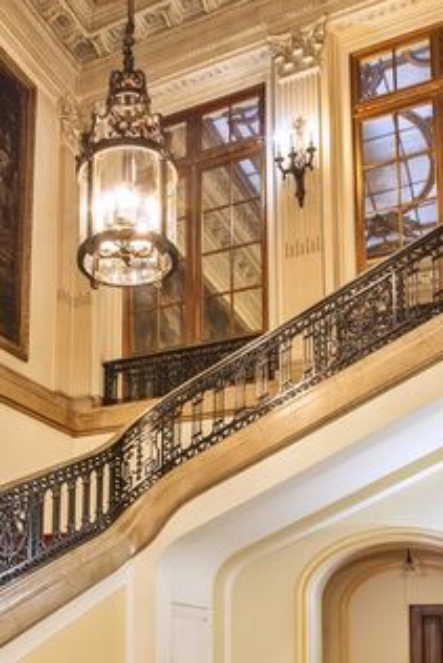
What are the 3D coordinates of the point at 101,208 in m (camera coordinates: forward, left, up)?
(5.42, 0.76, 0.75)

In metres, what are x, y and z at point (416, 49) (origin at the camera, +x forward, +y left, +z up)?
(10.27, -2.17, 3.11)

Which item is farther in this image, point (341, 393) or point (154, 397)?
point (154, 397)

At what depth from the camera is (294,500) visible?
709 cm

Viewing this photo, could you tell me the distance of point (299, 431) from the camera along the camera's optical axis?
656 cm

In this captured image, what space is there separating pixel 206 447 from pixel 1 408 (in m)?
2.84

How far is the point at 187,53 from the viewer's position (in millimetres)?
11125

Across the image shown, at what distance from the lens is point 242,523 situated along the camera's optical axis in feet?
23.3

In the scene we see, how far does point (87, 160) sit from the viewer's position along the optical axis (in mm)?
5559

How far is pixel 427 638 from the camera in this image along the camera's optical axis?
860cm

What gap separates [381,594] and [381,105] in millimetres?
5480

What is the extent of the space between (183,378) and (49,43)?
4625 millimetres

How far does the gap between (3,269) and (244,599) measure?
4441 mm

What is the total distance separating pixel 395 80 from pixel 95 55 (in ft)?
12.9

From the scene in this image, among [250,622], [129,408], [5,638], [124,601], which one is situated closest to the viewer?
[5,638]

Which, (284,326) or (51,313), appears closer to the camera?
(284,326)

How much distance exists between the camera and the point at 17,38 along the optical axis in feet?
34.0

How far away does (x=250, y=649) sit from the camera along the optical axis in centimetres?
768

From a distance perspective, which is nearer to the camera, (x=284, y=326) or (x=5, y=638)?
(x=5, y=638)

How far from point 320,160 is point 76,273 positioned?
3220mm

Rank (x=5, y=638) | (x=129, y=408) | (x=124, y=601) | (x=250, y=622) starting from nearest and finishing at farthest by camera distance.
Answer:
(x=5, y=638) < (x=124, y=601) < (x=250, y=622) < (x=129, y=408)

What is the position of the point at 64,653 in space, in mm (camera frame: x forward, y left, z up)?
(5510, 1102, -2255)

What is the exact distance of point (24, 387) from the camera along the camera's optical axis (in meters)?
9.12
